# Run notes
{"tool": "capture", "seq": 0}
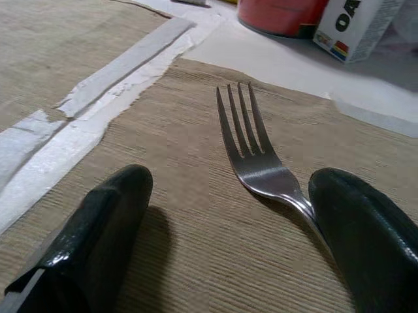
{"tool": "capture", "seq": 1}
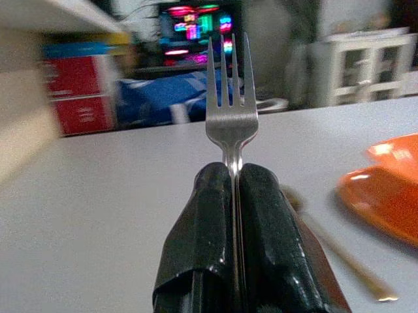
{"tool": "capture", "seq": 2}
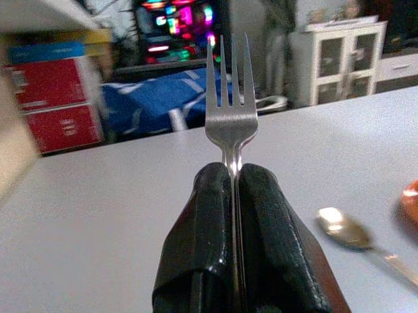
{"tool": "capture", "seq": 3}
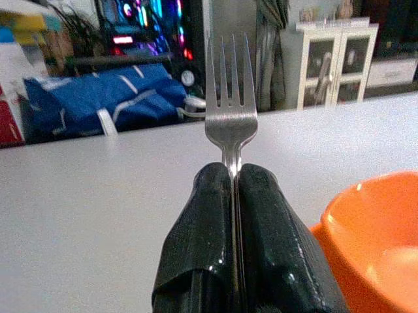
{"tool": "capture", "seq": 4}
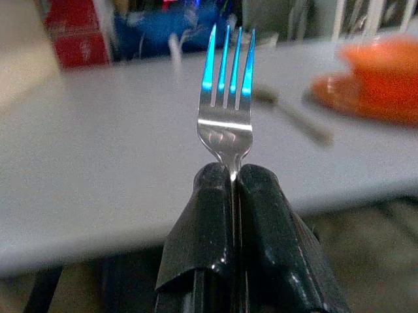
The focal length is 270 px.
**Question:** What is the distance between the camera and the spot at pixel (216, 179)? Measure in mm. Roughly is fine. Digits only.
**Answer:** 82

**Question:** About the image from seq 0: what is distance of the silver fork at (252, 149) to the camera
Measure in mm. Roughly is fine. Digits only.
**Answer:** 135

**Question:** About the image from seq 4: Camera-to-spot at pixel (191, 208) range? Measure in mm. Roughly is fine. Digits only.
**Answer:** 71

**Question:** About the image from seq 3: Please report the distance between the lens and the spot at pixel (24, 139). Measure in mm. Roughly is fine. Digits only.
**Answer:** 612

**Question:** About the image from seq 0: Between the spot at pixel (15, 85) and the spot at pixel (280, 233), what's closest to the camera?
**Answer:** spot at pixel (280, 233)

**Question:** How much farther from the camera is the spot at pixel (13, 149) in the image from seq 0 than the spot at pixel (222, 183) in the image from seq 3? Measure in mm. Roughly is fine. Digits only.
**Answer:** 36

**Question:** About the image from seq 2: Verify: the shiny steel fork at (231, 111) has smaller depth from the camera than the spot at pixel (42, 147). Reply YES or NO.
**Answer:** YES.

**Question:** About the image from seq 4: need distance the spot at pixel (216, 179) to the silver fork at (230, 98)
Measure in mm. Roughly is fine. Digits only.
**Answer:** 62

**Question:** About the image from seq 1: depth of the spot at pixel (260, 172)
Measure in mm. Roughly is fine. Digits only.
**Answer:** 86

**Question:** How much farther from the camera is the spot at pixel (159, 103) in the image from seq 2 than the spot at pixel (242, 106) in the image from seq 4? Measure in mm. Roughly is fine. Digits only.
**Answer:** 540

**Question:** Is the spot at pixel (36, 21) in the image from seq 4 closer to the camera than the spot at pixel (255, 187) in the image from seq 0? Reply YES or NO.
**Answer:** NO.

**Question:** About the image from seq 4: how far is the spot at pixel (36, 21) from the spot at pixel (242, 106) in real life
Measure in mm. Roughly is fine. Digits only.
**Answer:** 875

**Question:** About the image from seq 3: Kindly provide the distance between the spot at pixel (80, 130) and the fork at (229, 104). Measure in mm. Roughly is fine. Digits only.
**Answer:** 573

